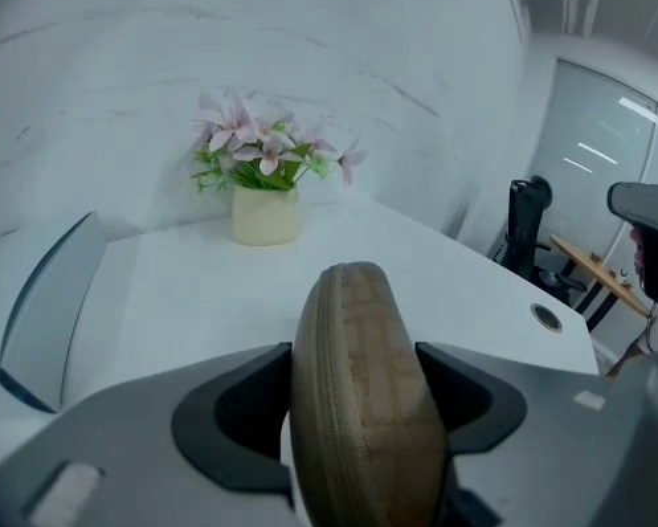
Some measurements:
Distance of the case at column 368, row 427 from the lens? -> Approximately 5.6 cm.
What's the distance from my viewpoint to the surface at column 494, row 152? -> Approximately 109.3 cm.
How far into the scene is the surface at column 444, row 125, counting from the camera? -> Approximately 54.9 cm.
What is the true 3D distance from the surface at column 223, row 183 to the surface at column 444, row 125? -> Approximately 73.6 cm.
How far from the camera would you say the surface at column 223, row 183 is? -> Approximately 24.1 cm.
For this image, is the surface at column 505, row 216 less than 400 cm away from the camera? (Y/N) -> Y.
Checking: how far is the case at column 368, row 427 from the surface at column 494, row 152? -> Approximately 184.1 cm.
